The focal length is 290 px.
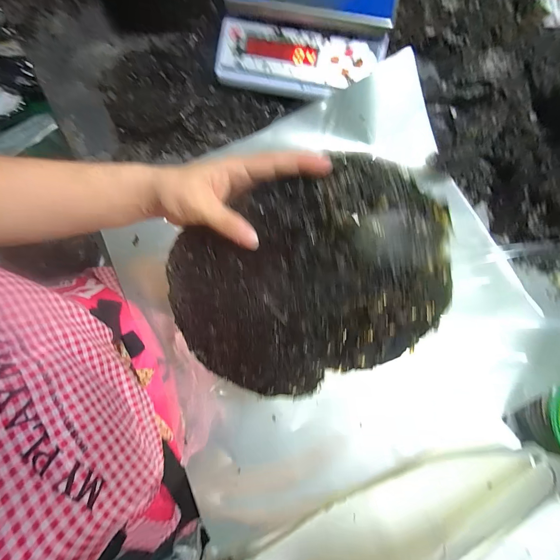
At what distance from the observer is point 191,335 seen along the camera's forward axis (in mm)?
330

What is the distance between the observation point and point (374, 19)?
446 millimetres

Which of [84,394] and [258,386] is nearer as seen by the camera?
[84,394]

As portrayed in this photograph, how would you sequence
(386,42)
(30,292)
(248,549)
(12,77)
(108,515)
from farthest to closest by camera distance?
(12,77) > (386,42) > (248,549) > (30,292) > (108,515)

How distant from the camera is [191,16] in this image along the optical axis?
560 millimetres

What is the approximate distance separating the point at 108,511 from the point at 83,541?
0.024 metres

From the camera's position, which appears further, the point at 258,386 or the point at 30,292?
the point at 258,386

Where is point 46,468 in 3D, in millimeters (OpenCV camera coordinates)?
(-155, 125, 192)

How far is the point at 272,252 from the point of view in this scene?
0.267 m

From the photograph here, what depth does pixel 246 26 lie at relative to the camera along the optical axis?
1.626 ft

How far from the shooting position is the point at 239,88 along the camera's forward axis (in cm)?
51.7

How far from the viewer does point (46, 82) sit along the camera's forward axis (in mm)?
561

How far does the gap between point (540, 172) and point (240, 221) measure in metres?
0.515

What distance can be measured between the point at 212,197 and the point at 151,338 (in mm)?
297

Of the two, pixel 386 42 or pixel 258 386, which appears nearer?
pixel 258 386

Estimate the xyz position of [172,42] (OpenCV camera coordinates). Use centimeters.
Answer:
(-21.5, -47.8, 58.1)

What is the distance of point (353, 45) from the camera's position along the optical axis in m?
0.481

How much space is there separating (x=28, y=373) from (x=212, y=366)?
164 mm

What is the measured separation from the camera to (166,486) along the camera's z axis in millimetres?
385

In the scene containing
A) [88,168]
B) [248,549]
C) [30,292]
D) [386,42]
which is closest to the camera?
[30,292]

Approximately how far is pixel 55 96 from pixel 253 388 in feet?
2.177

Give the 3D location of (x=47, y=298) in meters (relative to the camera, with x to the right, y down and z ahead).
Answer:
(-0.208, 0.017, 0.259)

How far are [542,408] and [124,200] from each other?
0.568m
